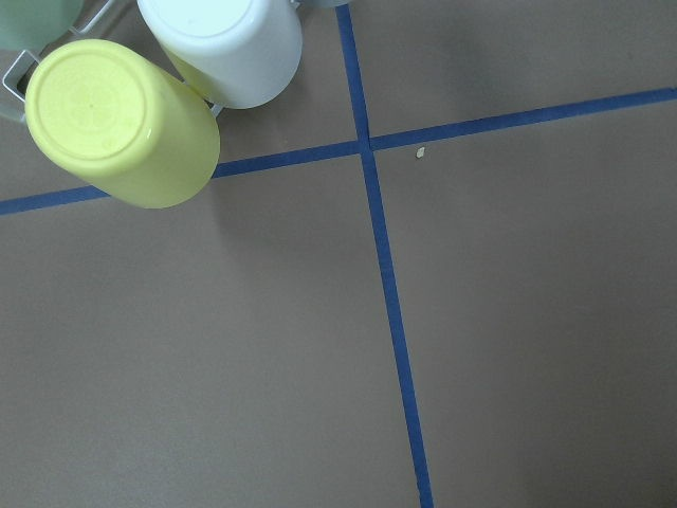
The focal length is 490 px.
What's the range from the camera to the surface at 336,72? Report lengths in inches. roughly 14.2 inches
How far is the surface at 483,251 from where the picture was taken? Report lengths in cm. roughly 36.8 centimetres
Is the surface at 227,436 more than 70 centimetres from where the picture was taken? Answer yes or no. no
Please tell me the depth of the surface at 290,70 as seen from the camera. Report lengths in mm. roughly 271 millimetres
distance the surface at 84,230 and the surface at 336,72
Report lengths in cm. roughly 21.8 centimetres
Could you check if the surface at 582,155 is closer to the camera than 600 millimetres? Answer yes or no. yes
